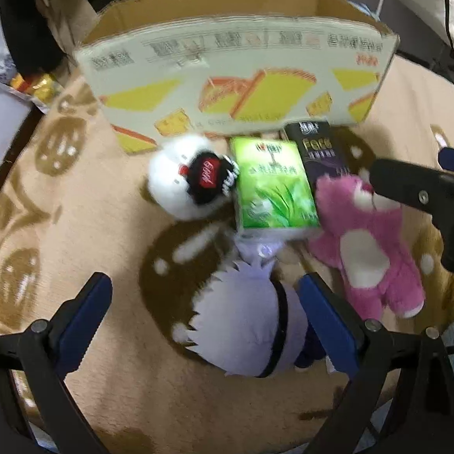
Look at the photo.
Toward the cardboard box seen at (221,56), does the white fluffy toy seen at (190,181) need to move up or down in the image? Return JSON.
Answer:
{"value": "up"}
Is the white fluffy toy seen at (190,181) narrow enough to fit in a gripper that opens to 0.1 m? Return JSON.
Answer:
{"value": true}
